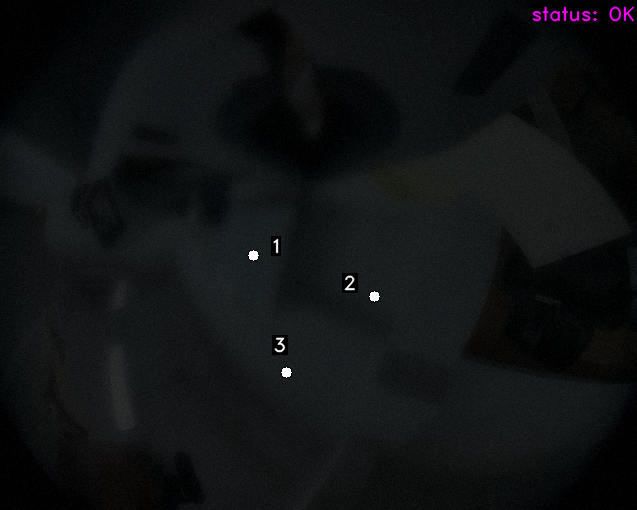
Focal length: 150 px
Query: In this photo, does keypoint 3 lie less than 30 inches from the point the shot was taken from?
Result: No
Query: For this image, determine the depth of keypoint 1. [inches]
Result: 43.9 inches
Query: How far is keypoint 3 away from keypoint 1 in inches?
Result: 42.6 inches
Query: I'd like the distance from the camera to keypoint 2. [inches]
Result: 37.0 inches
